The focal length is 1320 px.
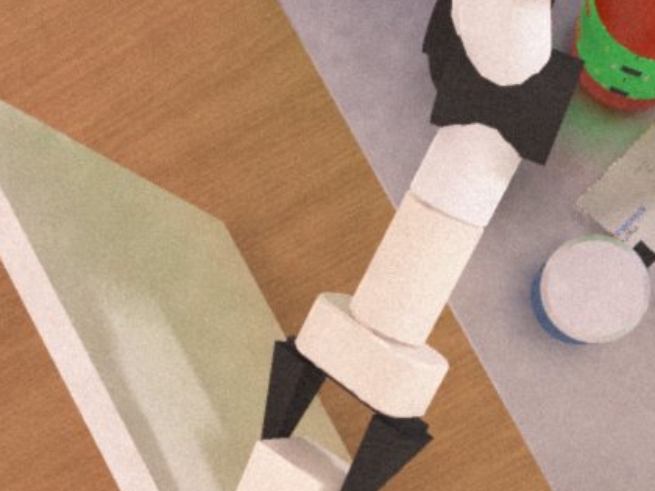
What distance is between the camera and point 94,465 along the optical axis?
1.793m

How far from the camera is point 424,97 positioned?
0.936 meters

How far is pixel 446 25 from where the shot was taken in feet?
2.634

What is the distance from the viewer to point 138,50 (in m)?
1.834

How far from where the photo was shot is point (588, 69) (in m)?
0.880

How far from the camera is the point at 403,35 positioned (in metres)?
0.941
